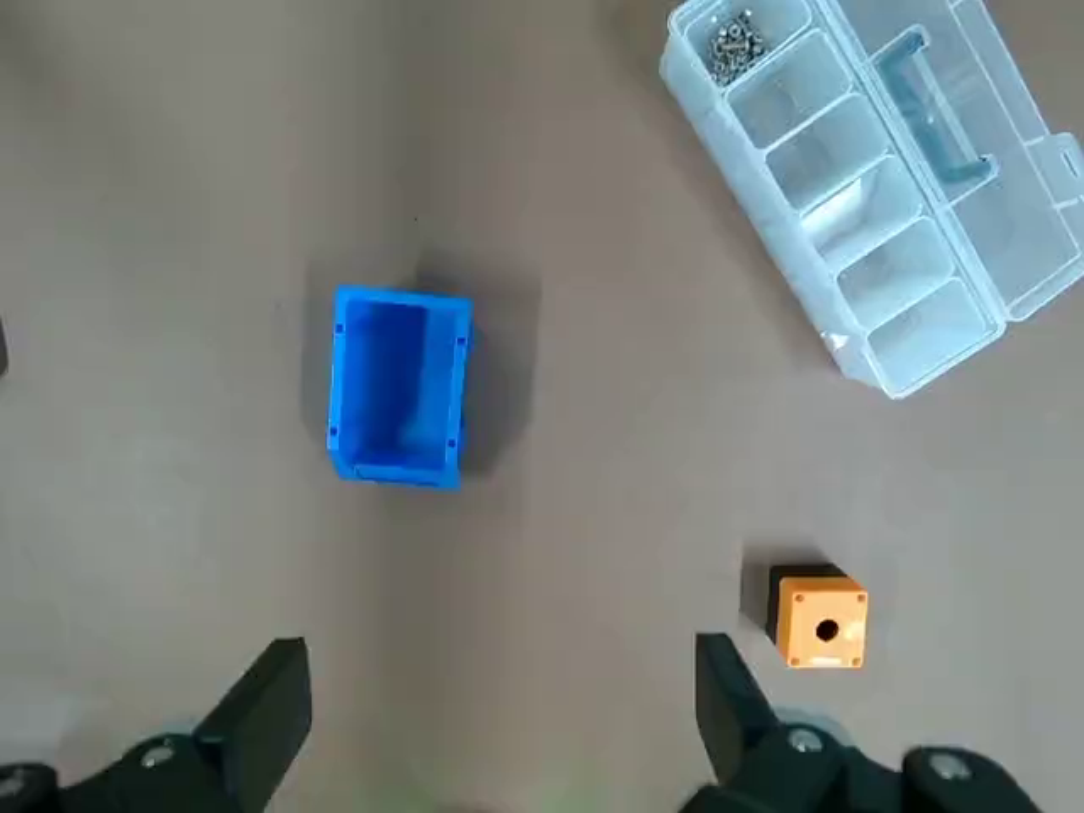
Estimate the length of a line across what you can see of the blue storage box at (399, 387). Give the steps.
True size ≈ 11.0 cm
Edge pixels: (333, 382), (463, 392)
Size in pixels = sqrt((463 - 333)^2 + (392 - 382)^2) = 130 px
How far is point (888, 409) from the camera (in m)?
0.635
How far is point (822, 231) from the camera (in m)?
0.573
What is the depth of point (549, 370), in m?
0.631
